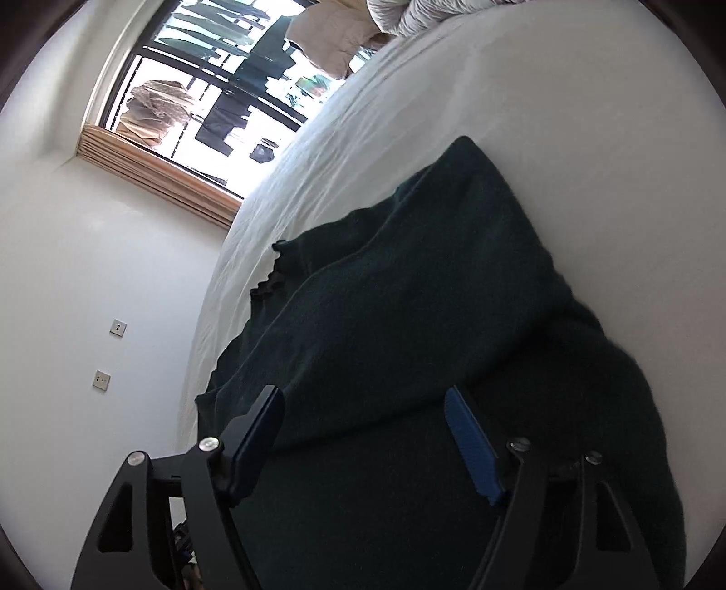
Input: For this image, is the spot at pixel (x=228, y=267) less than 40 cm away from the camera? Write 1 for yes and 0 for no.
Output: 0
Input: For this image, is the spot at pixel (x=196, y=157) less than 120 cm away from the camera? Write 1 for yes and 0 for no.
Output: 0
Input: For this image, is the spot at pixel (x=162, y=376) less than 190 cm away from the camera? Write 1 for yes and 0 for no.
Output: 1
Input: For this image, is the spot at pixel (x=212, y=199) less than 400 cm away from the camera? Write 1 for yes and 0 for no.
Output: 1
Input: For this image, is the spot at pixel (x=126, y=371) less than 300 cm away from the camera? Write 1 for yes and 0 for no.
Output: 1
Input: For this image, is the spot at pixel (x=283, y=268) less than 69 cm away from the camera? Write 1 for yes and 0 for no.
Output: 1
